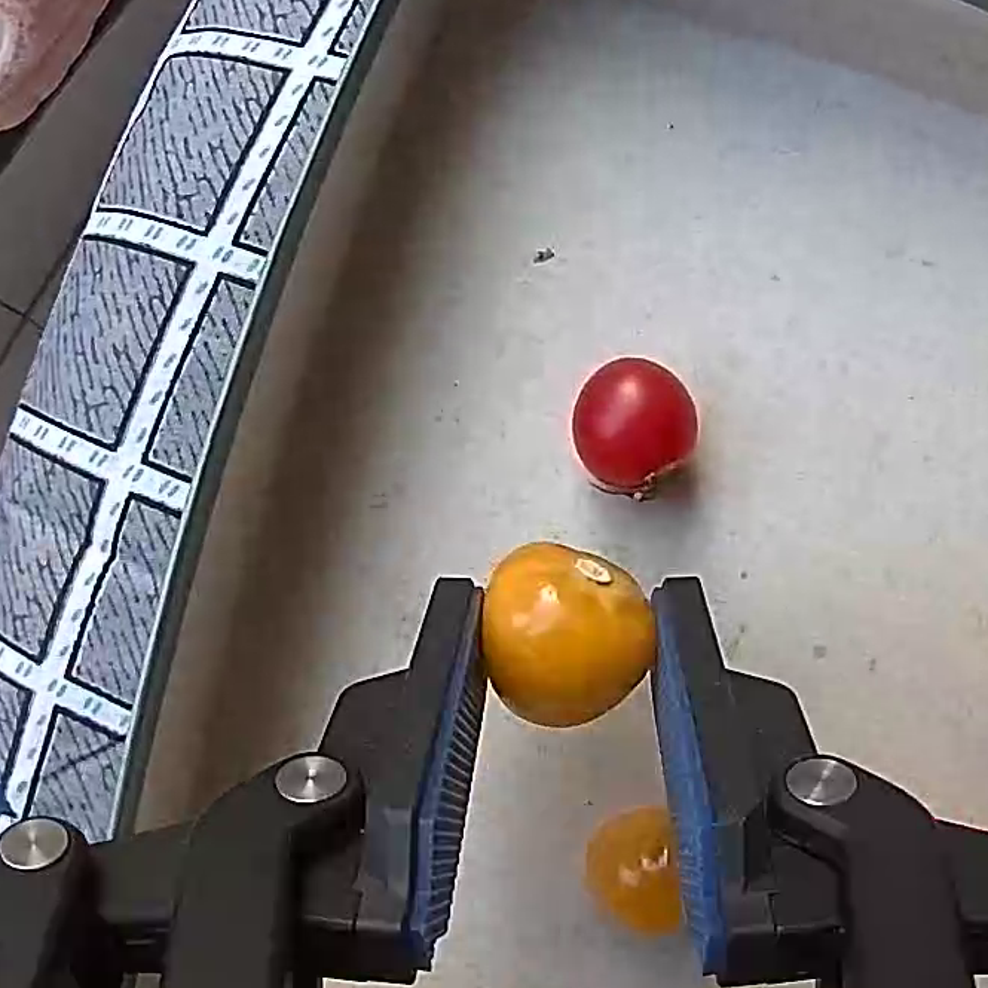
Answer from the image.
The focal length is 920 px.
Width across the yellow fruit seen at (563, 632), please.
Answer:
0.022m.
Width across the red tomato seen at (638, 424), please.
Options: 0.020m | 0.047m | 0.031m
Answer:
0.020m
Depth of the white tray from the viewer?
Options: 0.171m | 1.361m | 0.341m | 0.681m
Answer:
0.171m
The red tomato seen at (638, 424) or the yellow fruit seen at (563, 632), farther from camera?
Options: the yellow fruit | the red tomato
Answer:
the red tomato
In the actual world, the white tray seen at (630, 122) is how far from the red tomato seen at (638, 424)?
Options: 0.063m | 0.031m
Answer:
0.063m
